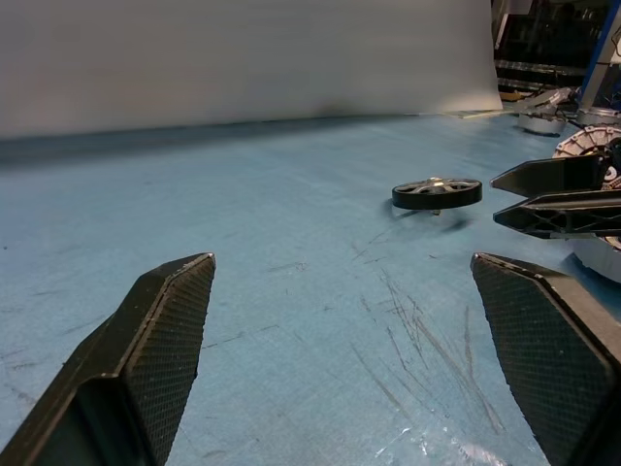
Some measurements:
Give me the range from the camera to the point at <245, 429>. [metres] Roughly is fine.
0.15

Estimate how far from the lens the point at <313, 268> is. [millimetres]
252

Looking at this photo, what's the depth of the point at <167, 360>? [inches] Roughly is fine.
3

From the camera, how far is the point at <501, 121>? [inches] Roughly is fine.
31

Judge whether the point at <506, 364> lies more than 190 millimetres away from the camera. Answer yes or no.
No.

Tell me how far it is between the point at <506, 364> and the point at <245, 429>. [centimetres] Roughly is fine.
10

